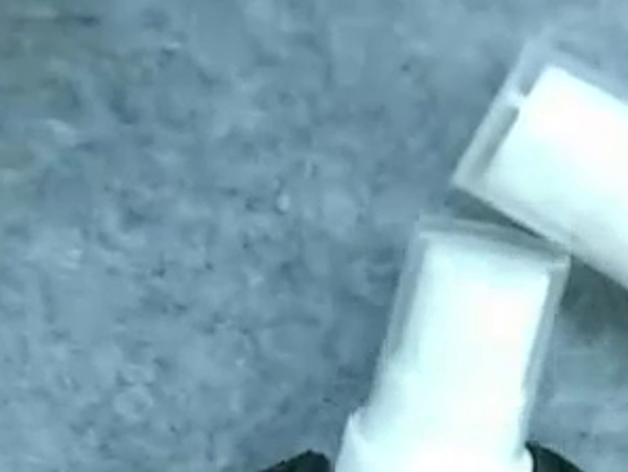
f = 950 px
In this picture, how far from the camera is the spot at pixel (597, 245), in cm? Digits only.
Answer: 9.3
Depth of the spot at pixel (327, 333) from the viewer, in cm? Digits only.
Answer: 11.6
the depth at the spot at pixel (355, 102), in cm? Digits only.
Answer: 10.9
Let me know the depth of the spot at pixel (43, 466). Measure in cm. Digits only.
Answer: 12.6
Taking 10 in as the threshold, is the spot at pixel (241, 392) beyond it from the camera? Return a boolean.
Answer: false
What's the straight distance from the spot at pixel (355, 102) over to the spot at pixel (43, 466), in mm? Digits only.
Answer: 62
